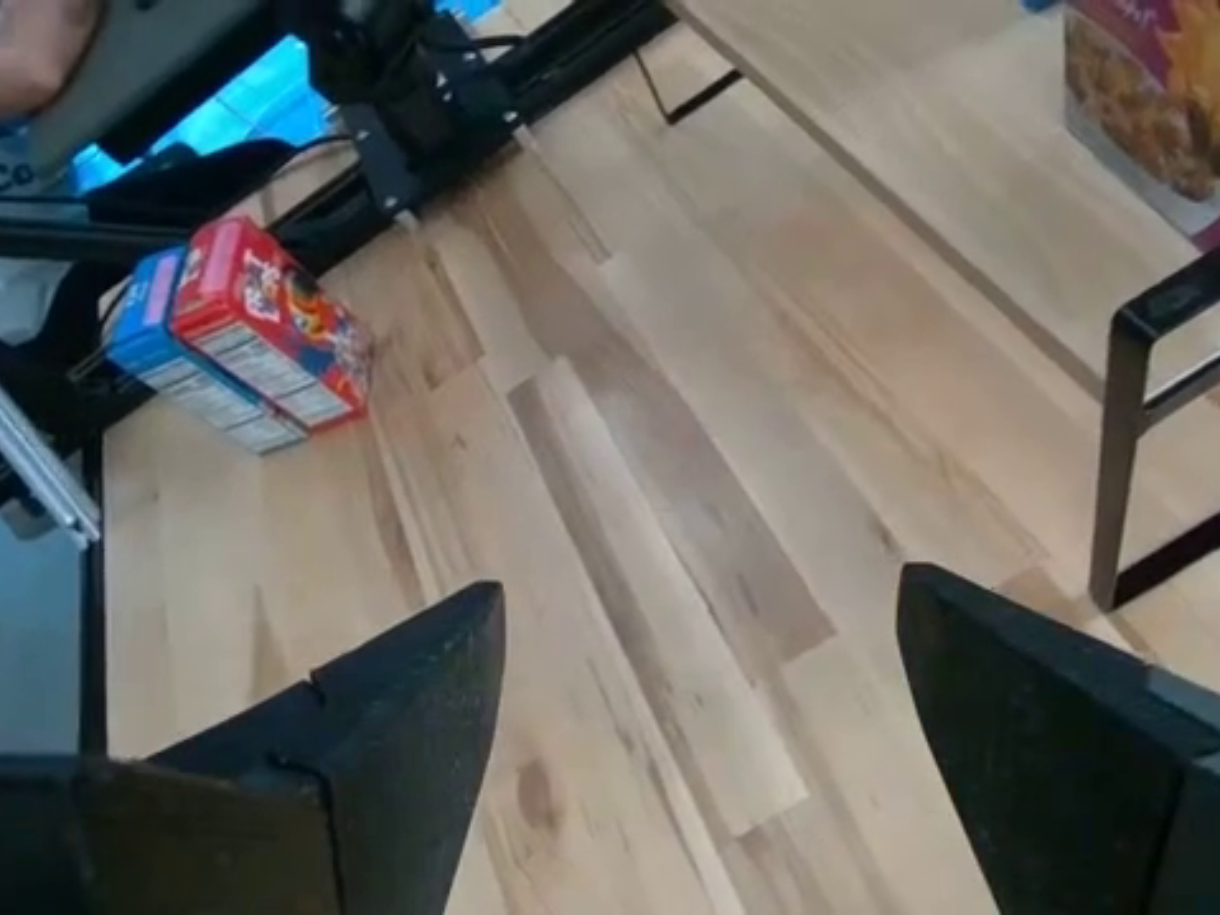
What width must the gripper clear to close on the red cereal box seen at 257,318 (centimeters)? Close to 7.8 cm.
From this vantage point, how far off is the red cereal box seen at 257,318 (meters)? 0.467 m.
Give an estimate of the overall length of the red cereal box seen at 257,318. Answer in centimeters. Maybe 13.3 cm.
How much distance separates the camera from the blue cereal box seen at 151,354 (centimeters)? Around 47.1 cm.
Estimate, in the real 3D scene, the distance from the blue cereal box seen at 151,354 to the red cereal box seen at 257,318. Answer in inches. About 2.6 in apart.
